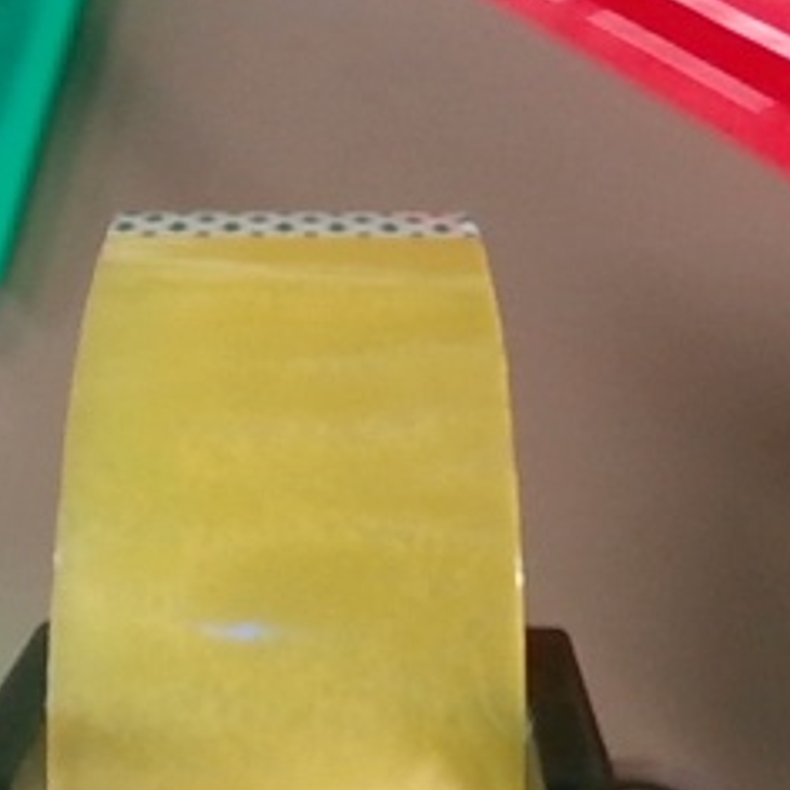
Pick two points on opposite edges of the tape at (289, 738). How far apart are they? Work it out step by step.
True size ≈ 4.8 cm
Opposite edges: (55, 619), (520, 619)
Size in the image = 520 - 55 = 465 px
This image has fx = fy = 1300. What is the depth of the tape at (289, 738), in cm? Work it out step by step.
Distance = focal length * true size / size in the image = 1300 * 4.8 / 465 = 13.4 cm
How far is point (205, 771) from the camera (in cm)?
12.9
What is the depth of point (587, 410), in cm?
39.8
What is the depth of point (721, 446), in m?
0.359
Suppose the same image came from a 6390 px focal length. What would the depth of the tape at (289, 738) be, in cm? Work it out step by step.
Distance = focal length * true size / size in the image = 6390 * 4.8 / 465 = 66.0 cm
